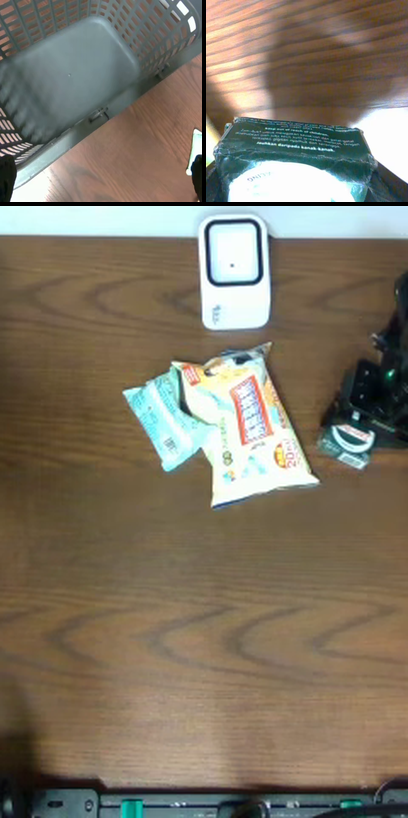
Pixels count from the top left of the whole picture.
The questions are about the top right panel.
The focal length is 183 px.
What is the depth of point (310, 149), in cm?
6.6
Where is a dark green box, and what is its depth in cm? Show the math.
Pixel: (295, 151)
Edges: (215, 160), (375, 160)
Size in the image = 375 - 215 = 160 px
Actual size ≈ 5.8 cm
Distance from the camera = focal length * actual size / size in the image = 183 * 5.8 / 160 = 6.6 cm
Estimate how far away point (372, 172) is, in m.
0.065
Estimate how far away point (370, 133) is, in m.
0.104
